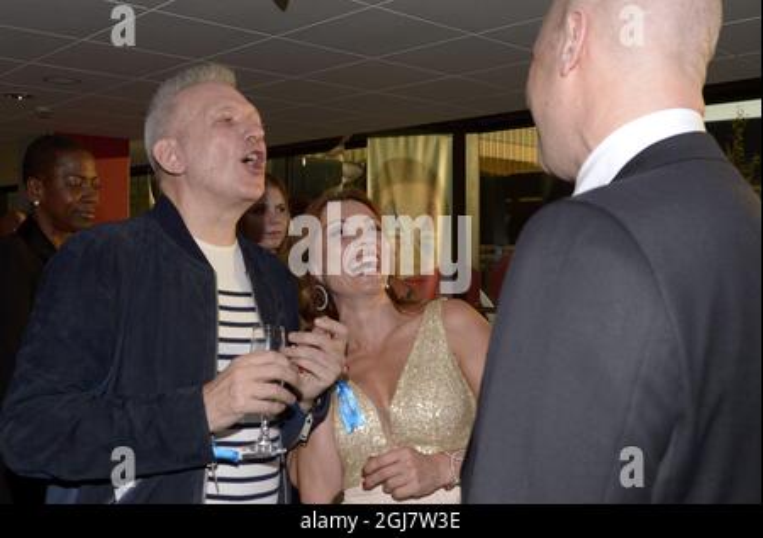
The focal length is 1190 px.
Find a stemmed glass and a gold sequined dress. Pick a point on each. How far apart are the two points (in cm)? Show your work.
Stemmed glass: at (263, 438), depth ≈ 182.0 cm
Gold sequined dress: at (411, 414), depth ≈ 227.3 cm
Difference in the image plane ≈ 23.8 cm
Depth difference = 227.3 - 182.0 = 45.3 cm
Straight-line distance = sqrt(difference in the image plane^2 + depth difference^2) = sqrt(23.8^2 + 45.3^2) = 51.2 cm
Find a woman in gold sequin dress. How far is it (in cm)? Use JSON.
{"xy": [392, 382], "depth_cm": 232.9}
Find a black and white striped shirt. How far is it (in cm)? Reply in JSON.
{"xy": [228, 348], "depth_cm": 190.4}
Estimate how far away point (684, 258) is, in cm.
121.3
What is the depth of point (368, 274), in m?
2.317
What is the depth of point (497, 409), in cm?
124.9
